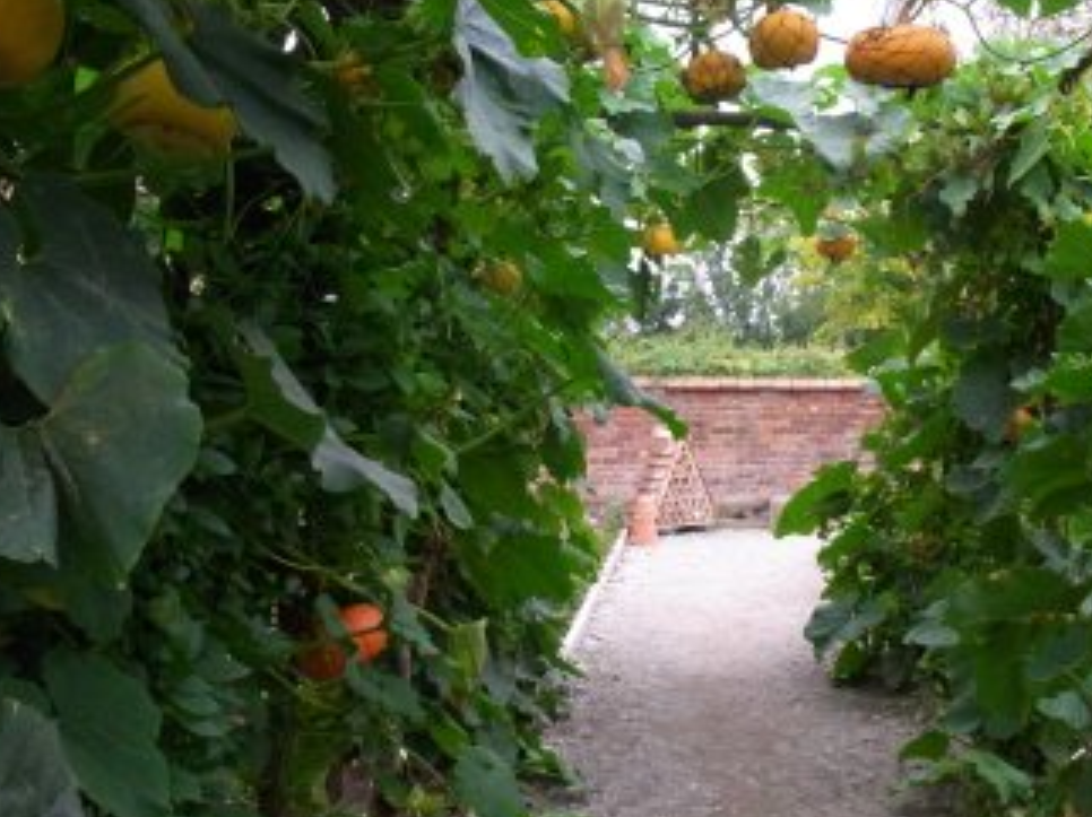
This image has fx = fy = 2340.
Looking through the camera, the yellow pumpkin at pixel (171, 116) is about 3.05 m away.
